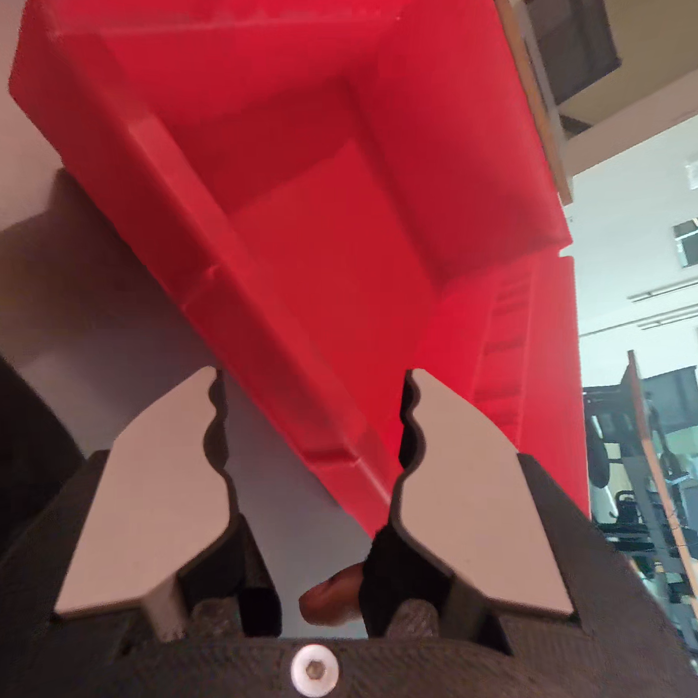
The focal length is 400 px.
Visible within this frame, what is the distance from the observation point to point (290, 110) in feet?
0.832

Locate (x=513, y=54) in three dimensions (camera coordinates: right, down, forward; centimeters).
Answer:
(48.7, -87.9, 138.9)

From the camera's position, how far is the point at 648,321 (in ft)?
14.877

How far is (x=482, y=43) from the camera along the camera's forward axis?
0.287 meters

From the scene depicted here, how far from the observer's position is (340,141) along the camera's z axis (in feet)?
0.961

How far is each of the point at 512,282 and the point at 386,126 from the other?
0.152 metres

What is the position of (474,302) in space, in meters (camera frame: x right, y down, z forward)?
(0.094, -0.033, 0.325)

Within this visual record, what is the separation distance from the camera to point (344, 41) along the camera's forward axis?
250 millimetres

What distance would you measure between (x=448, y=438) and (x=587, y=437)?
2833 mm

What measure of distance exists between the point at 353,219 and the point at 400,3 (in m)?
0.124

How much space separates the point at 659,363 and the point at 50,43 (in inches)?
226.84

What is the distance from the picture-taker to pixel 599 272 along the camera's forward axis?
447.3 cm

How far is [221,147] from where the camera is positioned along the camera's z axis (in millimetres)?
199

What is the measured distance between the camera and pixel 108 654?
0.154 ft

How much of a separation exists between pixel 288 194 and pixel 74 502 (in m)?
0.199

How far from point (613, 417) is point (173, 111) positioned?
3047 millimetres

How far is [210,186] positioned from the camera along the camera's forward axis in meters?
0.185

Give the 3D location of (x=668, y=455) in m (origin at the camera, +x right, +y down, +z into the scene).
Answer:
(1.675, 0.585, 2.216)
